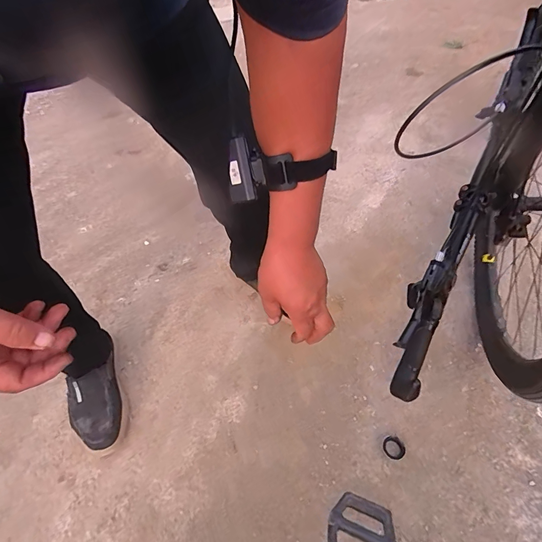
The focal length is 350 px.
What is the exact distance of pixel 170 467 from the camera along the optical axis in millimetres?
675

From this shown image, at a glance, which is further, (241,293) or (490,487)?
(241,293)

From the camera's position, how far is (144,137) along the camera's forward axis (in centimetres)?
126.7

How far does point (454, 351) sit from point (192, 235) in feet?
2.459

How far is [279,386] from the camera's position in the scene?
2.547 ft

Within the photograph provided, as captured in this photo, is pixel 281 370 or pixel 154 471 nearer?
pixel 154 471

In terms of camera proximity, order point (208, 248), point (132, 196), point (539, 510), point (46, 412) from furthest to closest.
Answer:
point (132, 196)
point (208, 248)
point (46, 412)
point (539, 510)

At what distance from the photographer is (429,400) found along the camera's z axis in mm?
721

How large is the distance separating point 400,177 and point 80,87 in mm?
1198

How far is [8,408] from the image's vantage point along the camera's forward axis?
0.751 metres

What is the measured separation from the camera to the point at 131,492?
650 mm

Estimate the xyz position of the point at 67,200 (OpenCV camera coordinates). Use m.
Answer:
(-0.675, -0.233, 1.177)

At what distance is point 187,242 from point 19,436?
591 mm

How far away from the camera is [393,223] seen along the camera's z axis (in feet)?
3.440

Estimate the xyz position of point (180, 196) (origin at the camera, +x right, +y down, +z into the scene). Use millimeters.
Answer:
(-296, -244, 1162)

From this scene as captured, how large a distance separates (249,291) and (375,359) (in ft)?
1.151

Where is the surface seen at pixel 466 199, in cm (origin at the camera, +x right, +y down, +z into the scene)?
(28.5, -10.5, 51.7)

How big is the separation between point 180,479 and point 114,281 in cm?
52.9

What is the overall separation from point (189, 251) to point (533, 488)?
0.908 meters

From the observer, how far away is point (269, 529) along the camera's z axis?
0.615 metres

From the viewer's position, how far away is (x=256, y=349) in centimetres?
82.3

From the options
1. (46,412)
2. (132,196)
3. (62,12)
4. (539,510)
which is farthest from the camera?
(132,196)

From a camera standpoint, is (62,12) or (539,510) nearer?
(62,12)
